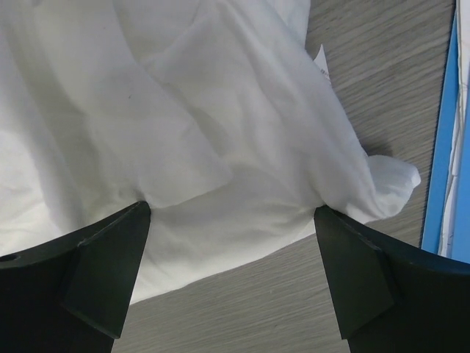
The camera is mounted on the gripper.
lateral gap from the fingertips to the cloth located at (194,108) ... Left 16 millimeters.
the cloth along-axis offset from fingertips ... 23 millimeters.
